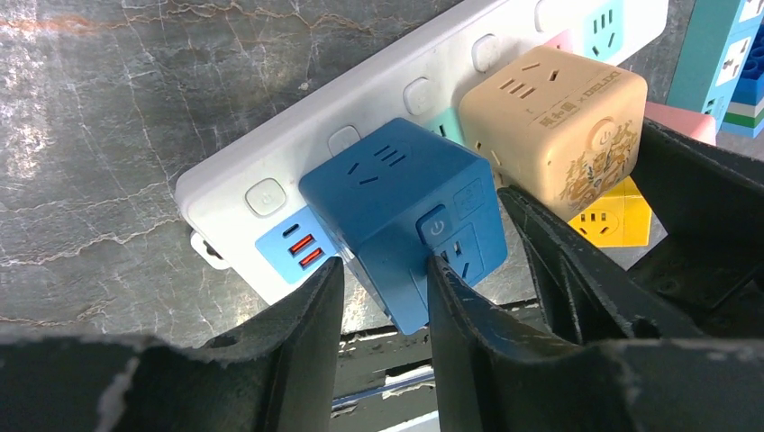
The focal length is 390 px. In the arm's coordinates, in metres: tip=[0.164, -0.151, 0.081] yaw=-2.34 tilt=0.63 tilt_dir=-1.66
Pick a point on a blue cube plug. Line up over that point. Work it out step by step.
Blue cube plug: at (399, 195)
Going straight down, the gripper lands at: (383, 265)
Error right in the picture: about 0.006 m
Error up in the picture: about 0.028 m
Picture right, in the arm's axes = (cos(yaw), sin(yaw)) = (cos(-2.34), sin(-2.34)) = (-0.696, -0.718)
Picture up, in the arm's axes = (-sin(yaw), cos(yaw)) = (0.718, -0.696)
Move = error right * picture right + error up * picture up = 0.006 * (-0.696, -0.718) + 0.028 * (0.718, -0.696) = (0.016, -0.024) m
New position = tip + move = (0.164, -0.151) + (0.016, -0.024) = (0.180, -0.175) m
Distance to move = sqrt(0.016^2 + (-0.024)^2) = 0.029 m
Already lined up (within 0.02 m)? 0.029 >= 0.02, so no
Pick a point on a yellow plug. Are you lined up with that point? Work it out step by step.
Yellow plug: at (552, 114)
Going straight down, the gripper lands at: (383, 265)
Error right in the picture: about 0.072 m
Error up in the picture: about 0.050 m
Picture right, in the arm's axes = (cos(yaw), sin(yaw)) = (cos(-2.34), sin(-2.34)) = (-0.696, -0.718)
Picture up, in the arm's axes = (-sin(yaw), cos(yaw)) = (0.718, -0.696)
Move = error right * picture right + error up * picture up = 0.072 * (-0.696, -0.718) + 0.050 * (0.718, -0.696) = (-0.014, -0.086) m
New position = tip + move = (0.164, -0.151) + (-0.014, -0.086) = (0.150, -0.237) m
Distance to move = sqrt((-0.014)^2 + (-0.086)^2) = 0.087 m
Lined up (within 0.02 m)? 0.087 >= 0.02, so no
